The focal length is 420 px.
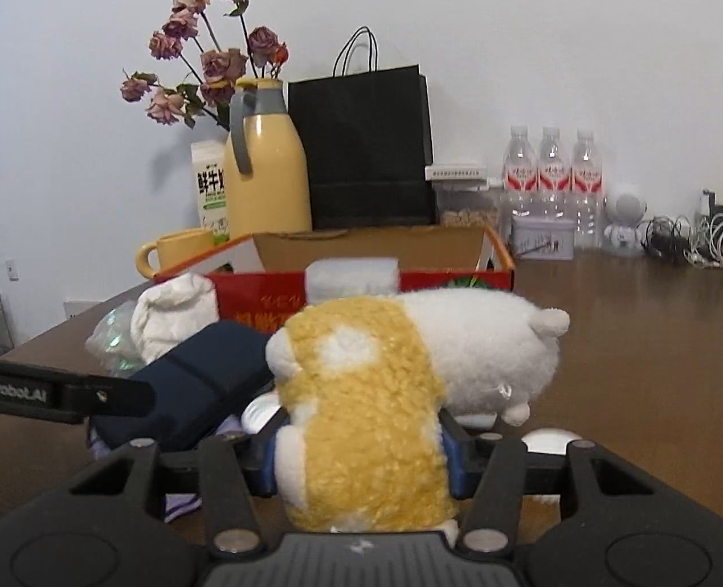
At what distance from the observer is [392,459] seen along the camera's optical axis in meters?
0.100

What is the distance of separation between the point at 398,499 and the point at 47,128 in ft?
4.958

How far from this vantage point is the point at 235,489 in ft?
0.228

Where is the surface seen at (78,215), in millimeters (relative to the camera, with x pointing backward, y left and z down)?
(-1078, 869, -252)

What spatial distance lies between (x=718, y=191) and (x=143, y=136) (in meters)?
1.333

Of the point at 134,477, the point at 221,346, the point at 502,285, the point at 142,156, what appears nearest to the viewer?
the point at 134,477

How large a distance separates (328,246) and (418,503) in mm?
489

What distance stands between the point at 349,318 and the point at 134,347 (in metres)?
0.218

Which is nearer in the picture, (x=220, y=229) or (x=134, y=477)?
(x=134, y=477)

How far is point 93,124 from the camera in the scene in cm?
96.8

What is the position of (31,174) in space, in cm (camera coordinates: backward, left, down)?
(-109.8, 114.5, -43.3)

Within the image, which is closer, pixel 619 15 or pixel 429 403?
pixel 429 403

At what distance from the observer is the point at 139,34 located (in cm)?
85.1

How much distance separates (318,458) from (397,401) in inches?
1.11

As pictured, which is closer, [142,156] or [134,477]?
[134,477]

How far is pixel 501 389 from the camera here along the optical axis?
14.1 centimetres

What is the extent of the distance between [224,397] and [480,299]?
0.558ft

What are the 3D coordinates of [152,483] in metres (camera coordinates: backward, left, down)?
(-0.070, 0.041, 0.037)

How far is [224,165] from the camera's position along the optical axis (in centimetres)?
63.6

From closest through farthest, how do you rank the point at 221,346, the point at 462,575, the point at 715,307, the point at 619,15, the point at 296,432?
1. the point at 462,575
2. the point at 296,432
3. the point at 221,346
4. the point at 715,307
5. the point at 619,15

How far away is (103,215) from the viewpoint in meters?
1.047

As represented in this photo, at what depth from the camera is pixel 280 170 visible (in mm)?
619

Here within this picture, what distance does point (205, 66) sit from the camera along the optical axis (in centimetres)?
61.6
